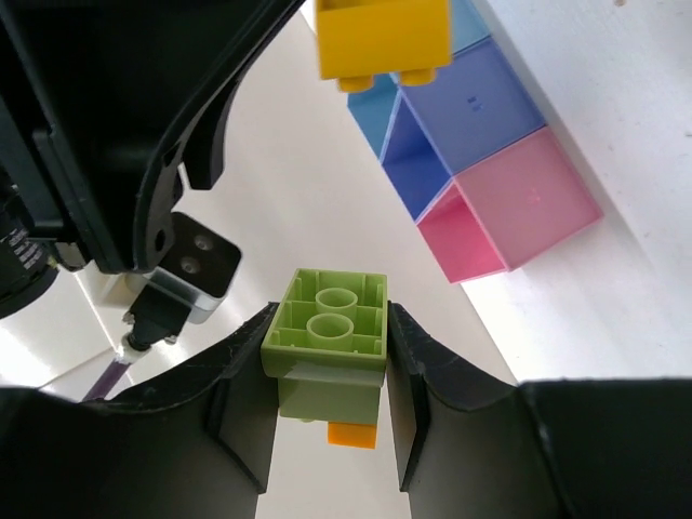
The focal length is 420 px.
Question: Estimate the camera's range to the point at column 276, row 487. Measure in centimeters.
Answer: 63.8 centimeters.

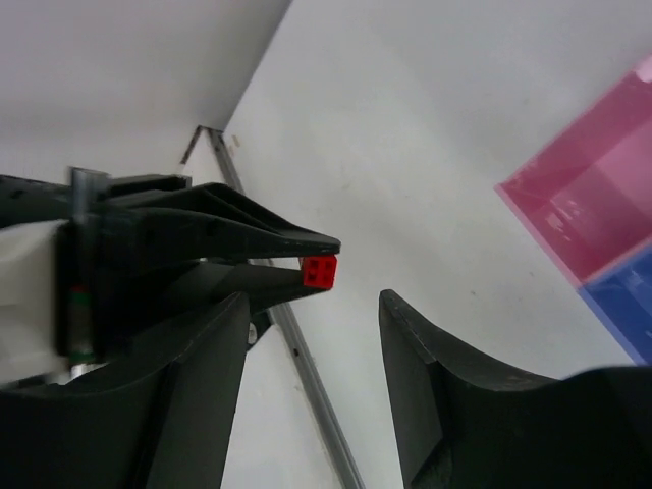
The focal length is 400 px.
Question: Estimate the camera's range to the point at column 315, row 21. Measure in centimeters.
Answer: 50.0 centimeters.

